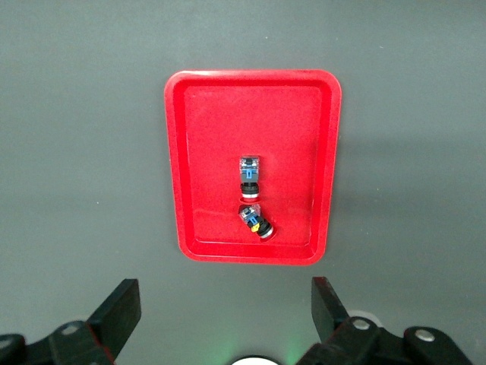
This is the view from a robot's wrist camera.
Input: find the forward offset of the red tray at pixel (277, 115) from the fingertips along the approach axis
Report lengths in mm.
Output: ~321 millimeters
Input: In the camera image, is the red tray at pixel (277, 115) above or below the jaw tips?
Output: above
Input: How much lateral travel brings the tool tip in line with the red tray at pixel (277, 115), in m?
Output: 0.061 meters right
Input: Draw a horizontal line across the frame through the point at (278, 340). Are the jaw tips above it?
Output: yes
